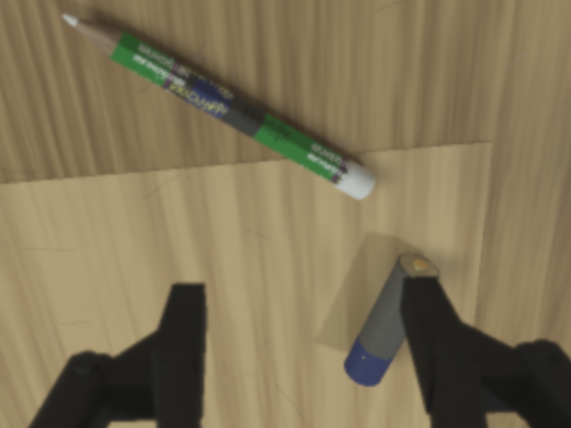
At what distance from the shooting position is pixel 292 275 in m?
0.257

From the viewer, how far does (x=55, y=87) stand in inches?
8.38

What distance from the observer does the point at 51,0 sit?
19.8 cm

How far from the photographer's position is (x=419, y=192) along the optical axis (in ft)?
0.788

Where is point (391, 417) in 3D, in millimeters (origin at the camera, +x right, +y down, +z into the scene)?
(40, 78, 303)

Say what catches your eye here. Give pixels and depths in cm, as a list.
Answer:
- battery (384, 325): 25.5 cm
- pencil (226, 107): 20.9 cm

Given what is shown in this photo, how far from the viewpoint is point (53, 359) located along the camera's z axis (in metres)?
0.276

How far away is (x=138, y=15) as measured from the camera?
202 mm

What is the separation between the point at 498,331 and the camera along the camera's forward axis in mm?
278

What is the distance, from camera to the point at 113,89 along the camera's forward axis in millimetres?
214
